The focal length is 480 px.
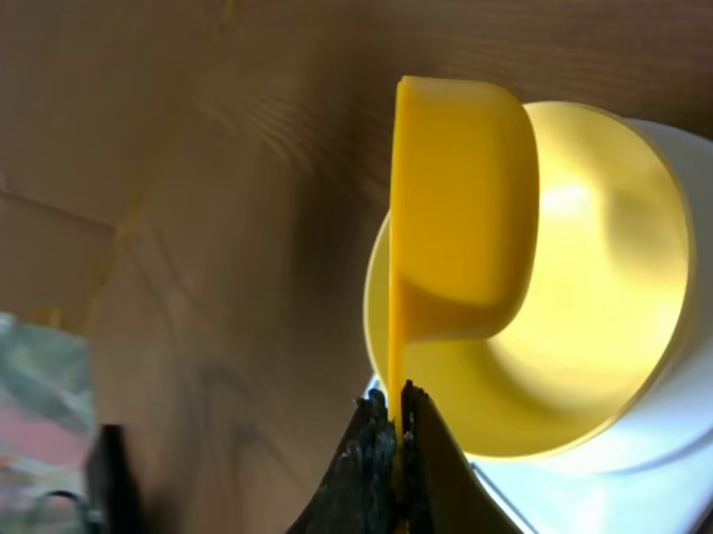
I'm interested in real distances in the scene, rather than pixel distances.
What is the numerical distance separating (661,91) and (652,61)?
0.019 metres

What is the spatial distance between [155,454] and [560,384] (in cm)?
45.9

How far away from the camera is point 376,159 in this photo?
1.201ft

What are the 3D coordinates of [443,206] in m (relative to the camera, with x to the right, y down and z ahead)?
(0.018, -0.012, 0.097)

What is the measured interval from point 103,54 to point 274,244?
531 mm

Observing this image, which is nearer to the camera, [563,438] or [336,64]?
[563,438]

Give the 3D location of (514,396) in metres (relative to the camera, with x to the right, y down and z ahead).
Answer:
(0.060, 0.049, 0.179)

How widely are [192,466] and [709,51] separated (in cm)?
47.3

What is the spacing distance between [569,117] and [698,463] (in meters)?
0.118

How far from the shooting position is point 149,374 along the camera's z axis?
1.912 ft

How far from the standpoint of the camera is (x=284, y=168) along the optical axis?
1.569 ft

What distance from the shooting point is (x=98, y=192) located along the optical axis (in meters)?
0.826

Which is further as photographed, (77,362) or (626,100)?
(77,362)

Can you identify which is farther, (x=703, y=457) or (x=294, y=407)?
(x=294, y=407)

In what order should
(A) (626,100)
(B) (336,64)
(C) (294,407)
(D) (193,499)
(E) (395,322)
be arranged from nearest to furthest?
(E) (395,322)
(A) (626,100)
(C) (294,407)
(D) (193,499)
(B) (336,64)

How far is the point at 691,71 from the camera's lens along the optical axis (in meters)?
0.206

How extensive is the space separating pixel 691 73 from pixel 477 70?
0.134 metres

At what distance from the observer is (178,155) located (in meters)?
0.762

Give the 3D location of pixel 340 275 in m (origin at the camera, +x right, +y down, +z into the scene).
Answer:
(-0.011, 0.006, 0.357)

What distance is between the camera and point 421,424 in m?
0.078

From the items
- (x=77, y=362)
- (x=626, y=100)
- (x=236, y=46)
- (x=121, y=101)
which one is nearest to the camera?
(x=626, y=100)

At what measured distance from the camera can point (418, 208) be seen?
9.6cm

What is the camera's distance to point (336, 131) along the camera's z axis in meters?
0.423
